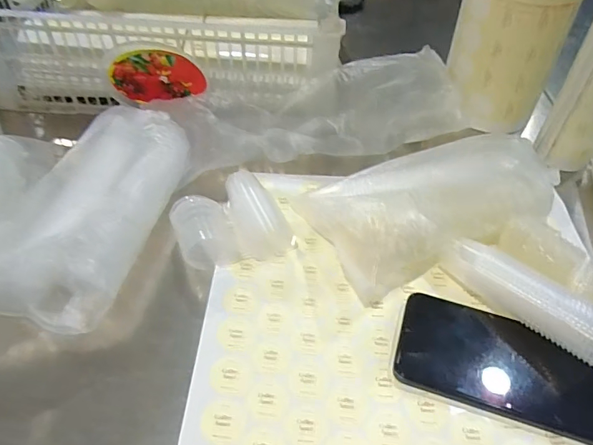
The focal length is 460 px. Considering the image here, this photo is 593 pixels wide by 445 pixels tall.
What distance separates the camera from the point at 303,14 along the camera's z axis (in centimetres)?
59.8

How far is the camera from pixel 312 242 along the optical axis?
1.340 ft

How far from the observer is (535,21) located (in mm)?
430

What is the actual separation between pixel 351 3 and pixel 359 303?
0.575 m

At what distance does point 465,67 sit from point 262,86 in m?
0.225

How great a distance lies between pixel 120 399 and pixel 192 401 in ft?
0.387

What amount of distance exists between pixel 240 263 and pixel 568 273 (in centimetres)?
25.7

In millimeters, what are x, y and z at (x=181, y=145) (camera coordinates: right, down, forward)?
(-112, -75, 448)

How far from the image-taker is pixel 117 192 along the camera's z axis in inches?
15.40

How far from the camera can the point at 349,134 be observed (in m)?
0.479

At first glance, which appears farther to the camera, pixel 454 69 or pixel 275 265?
pixel 454 69

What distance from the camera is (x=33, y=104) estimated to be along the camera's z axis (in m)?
0.543

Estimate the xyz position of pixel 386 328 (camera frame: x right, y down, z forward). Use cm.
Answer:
(6.8, 8.0, 34.7)

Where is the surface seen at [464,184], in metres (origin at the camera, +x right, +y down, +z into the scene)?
(0.147, -0.034, 0.399)

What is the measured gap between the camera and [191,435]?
0.949ft

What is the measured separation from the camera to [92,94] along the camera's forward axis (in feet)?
1.739

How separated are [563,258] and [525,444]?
0.467 ft

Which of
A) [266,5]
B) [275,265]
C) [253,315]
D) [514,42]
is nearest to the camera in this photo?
[253,315]

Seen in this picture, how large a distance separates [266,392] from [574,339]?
0.214 metres

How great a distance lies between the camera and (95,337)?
0.341m

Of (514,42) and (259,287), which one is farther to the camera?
(514,42)

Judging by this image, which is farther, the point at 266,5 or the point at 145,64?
the point at 266,5

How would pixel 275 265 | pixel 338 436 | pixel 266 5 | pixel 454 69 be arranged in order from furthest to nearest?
pixel 266 5, pixel 454 69, pixel 275 265, pixel 338 436
